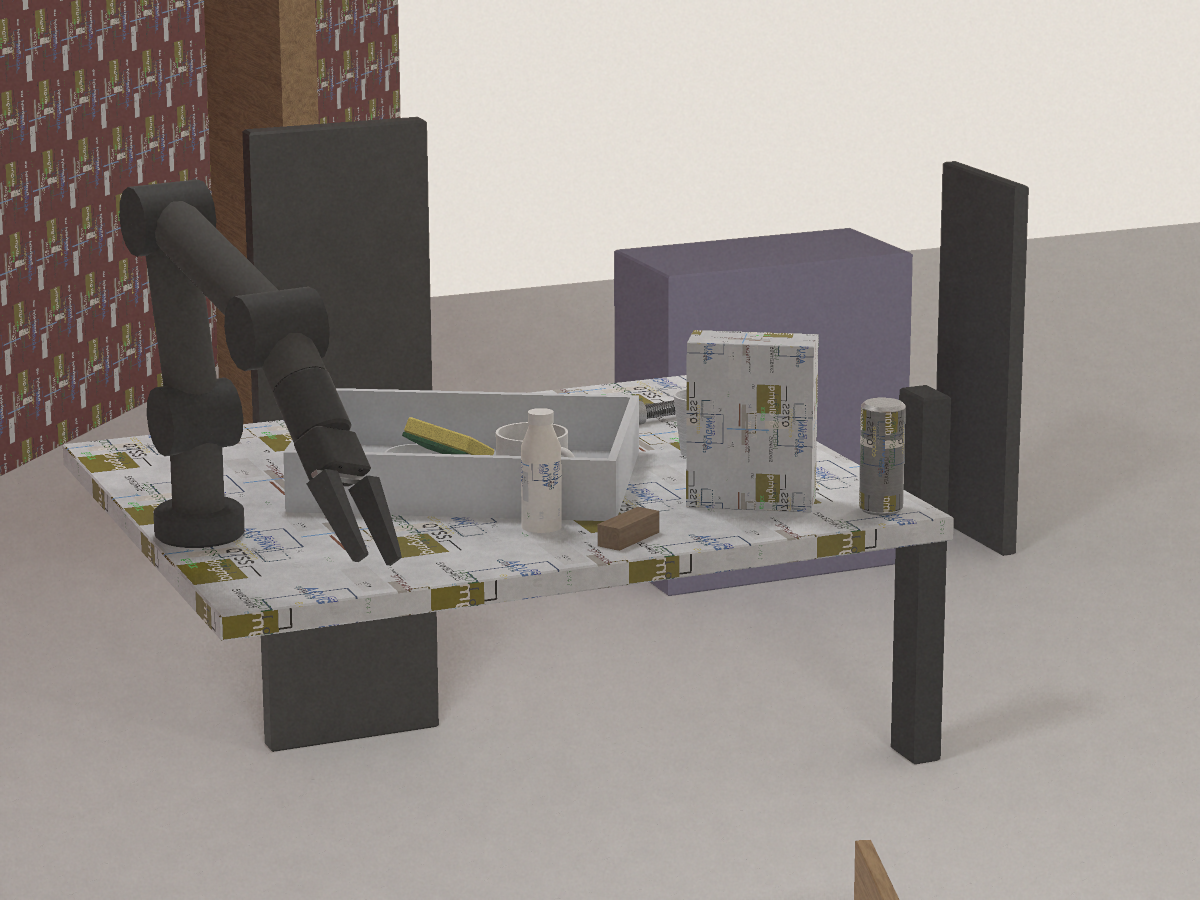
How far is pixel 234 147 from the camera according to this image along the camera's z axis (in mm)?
6340

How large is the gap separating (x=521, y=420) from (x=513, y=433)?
168 millimetres

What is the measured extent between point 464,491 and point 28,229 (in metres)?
3.373

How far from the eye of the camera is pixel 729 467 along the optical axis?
3.655 m

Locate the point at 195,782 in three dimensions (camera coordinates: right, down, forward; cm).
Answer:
(-67.0, 55.1, 504.2)

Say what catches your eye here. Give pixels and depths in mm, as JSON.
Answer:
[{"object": "box", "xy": [751, 420], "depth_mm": 3635}, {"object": "bottle", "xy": [541, 474], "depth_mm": 3562}]

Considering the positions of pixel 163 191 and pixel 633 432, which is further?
pixel 633 432

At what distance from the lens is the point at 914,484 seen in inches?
196.30

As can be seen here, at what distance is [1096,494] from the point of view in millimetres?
6596

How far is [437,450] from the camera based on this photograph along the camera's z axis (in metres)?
3.770

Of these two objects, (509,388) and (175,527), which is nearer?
(175,527)

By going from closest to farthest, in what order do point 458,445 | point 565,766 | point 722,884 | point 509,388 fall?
point 458,445, point 722,884, point 565,766, point 509,388

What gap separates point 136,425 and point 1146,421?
2.376m

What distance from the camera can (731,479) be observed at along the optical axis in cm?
365.9

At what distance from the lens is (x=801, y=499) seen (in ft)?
11.982

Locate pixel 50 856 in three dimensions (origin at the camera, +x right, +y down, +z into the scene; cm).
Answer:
(-85.8, 63.5, 475.3)

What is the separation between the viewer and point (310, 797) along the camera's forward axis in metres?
4.978

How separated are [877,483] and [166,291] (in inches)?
34.18
